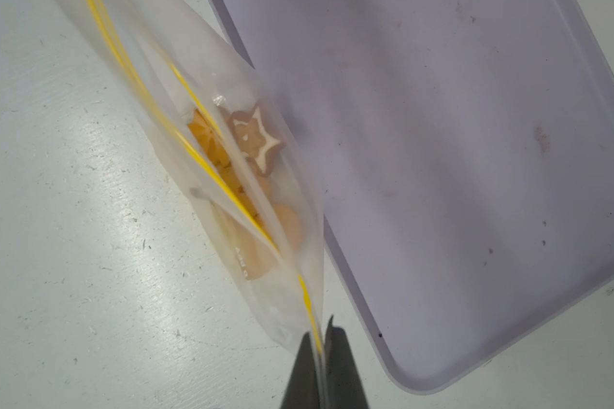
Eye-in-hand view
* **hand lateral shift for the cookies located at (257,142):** left: 1.1 inches
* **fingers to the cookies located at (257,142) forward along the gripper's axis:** 6.6 inches
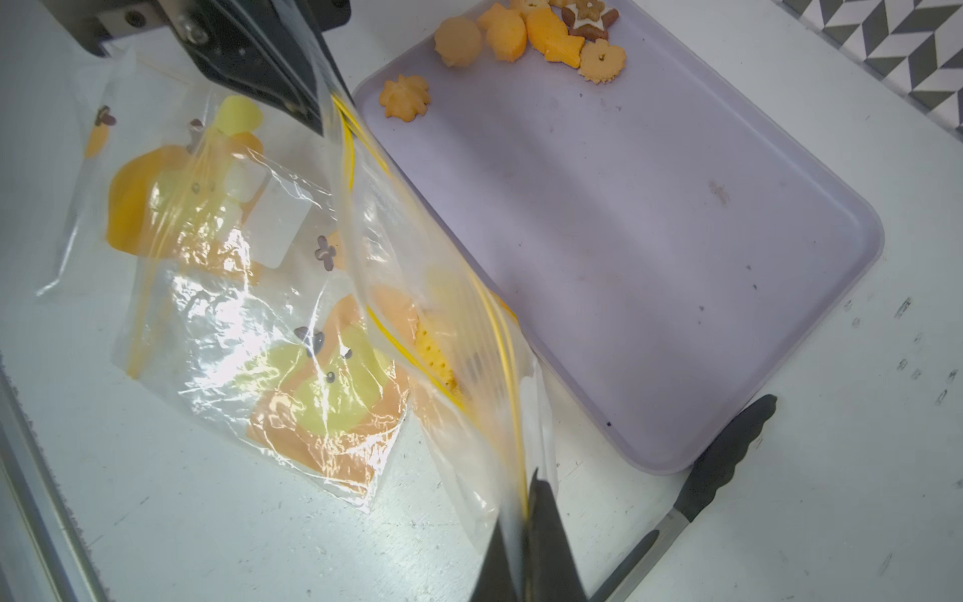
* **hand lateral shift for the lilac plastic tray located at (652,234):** right: 5.0 inches
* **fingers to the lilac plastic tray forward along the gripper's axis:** 8.3 inches
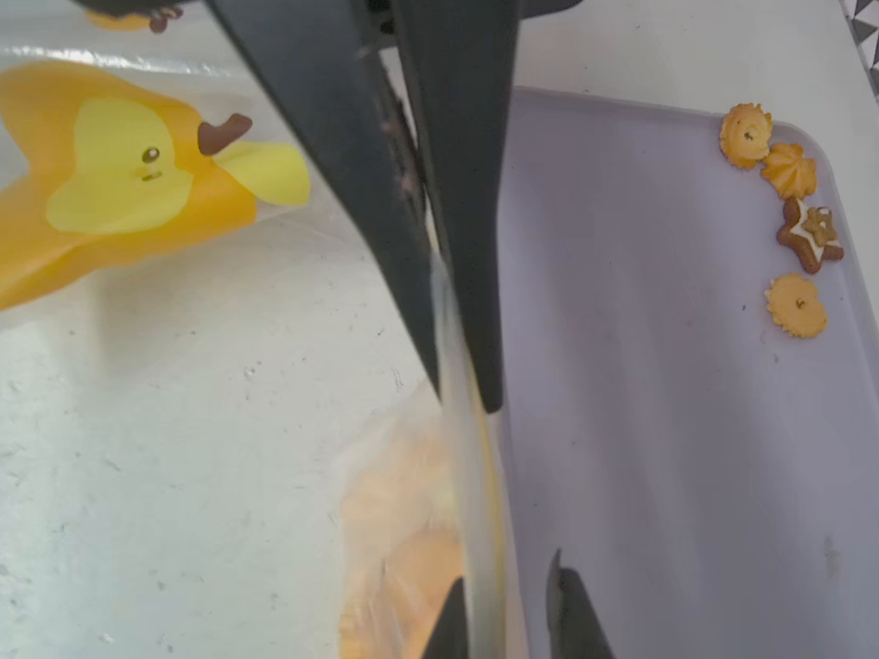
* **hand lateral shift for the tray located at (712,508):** right: 5.6 inches
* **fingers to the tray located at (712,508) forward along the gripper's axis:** 6.5 inches
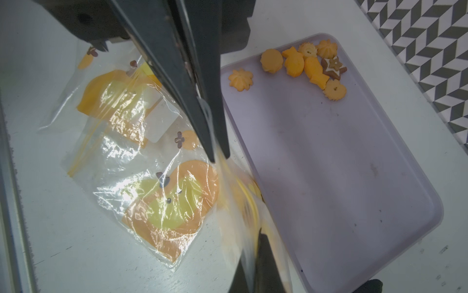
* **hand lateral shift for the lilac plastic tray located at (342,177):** right: 7.0 inches
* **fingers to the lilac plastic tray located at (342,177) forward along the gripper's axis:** 6.9 inches
